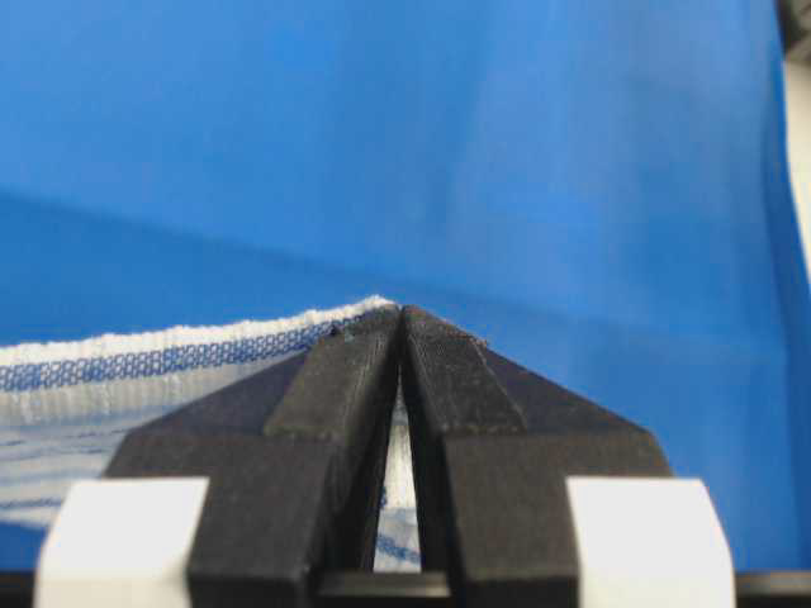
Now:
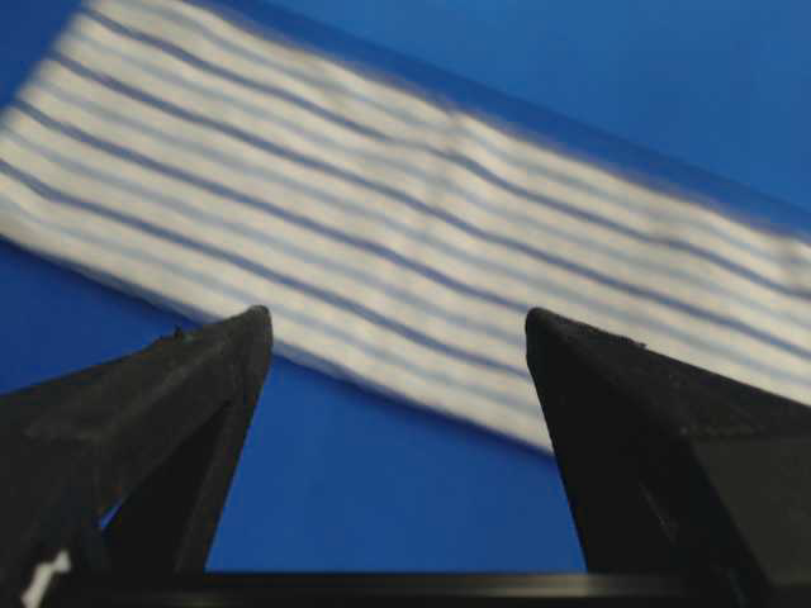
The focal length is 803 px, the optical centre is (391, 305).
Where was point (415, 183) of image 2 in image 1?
out of view
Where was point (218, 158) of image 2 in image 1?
out of view
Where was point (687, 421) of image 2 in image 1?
on the gripper
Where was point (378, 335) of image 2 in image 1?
out of view
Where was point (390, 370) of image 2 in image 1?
out of view
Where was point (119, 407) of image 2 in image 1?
on the gripper
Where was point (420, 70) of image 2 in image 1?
out of view
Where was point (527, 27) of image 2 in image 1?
out of view
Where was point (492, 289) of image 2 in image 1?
out of view
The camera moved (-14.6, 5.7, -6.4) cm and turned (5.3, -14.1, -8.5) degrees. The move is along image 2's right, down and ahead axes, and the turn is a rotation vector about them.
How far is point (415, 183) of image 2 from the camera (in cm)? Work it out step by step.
Same point in image 1: out of view, so can't triangulate
Depth ~ 34.3 cm
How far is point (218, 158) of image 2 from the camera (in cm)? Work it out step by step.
Same point in image 1: out of view, so can't triangulate
Depth ~ 33.2 cm
